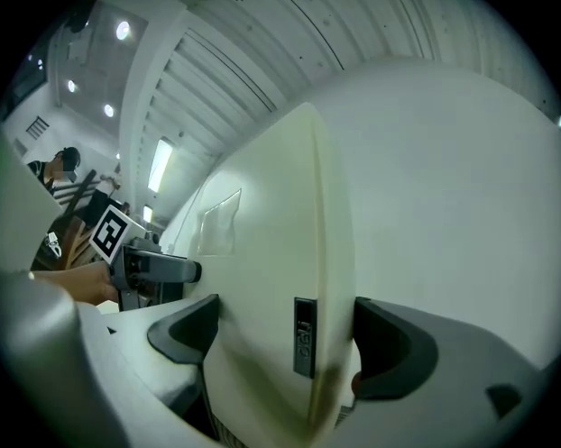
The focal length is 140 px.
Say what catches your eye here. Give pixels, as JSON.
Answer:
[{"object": "slab", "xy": [283, 293]}]

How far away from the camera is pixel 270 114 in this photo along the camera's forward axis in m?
1.05

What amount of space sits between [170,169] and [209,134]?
1.09 m

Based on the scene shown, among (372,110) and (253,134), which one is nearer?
(372,110)

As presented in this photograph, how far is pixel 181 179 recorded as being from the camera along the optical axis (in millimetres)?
1998

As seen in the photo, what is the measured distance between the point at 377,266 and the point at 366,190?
0.14m

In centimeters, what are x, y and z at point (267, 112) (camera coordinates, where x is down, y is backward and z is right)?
(-109.0, -110.8, -13.3)

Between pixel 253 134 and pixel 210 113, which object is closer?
pixel 253 134

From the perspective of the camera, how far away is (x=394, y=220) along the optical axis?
0.17 meters

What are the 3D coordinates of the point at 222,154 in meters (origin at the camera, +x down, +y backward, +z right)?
(-0.824, -1.450, -0.692)

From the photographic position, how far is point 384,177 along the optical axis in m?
0.21

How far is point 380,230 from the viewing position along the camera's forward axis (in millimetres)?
183

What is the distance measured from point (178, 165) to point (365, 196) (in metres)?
2.45

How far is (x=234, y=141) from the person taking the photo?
1.41 meters

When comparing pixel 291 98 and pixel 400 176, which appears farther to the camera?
pixel 291 98

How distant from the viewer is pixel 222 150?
4.977ft

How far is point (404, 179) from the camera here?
7.06 inches

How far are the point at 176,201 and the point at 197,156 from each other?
62.65 inches
